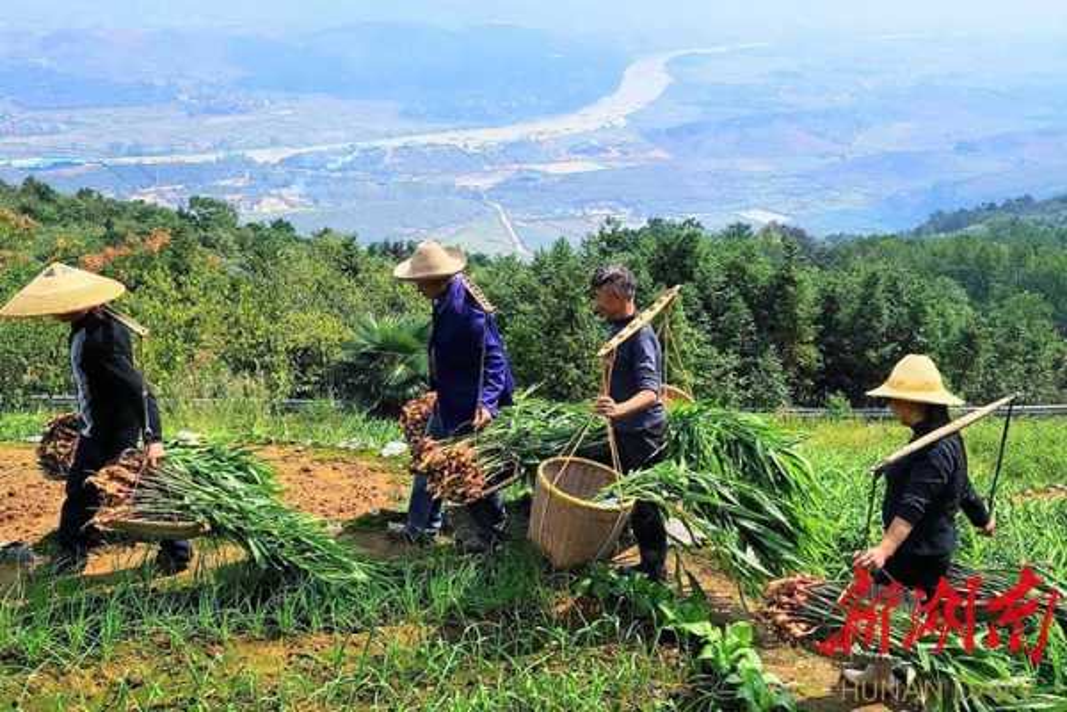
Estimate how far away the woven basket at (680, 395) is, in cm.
589.8
